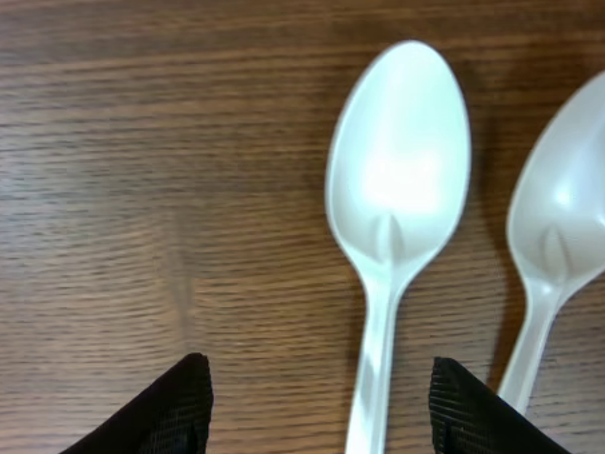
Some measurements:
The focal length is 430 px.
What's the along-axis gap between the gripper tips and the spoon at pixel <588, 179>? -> 3.9cm.
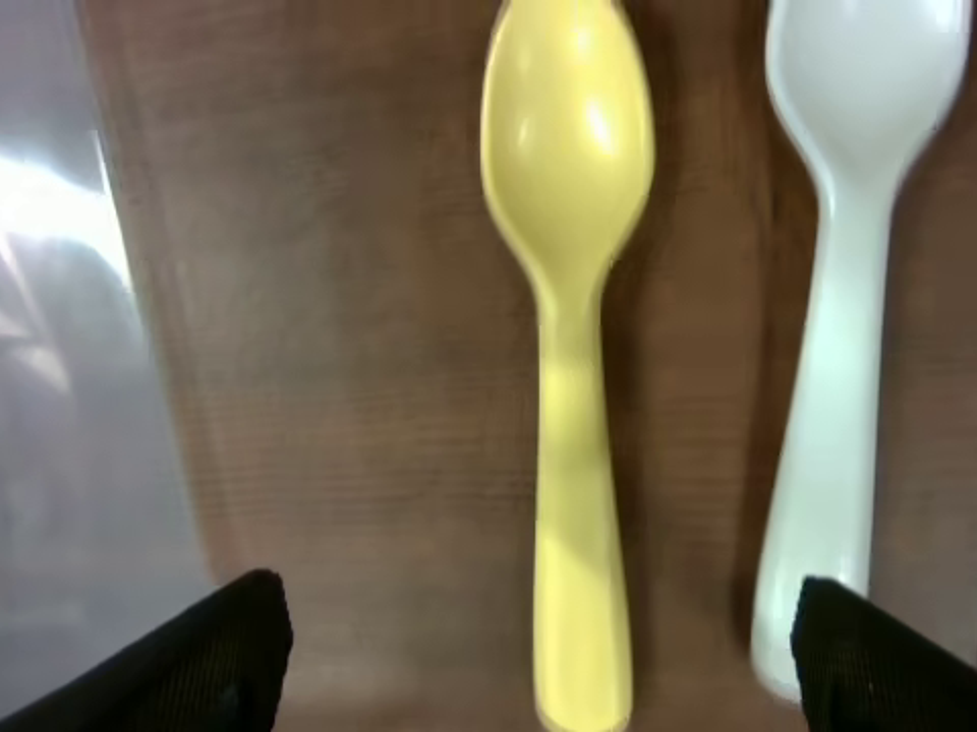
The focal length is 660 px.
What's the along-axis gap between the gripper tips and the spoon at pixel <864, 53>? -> 5.5cm.
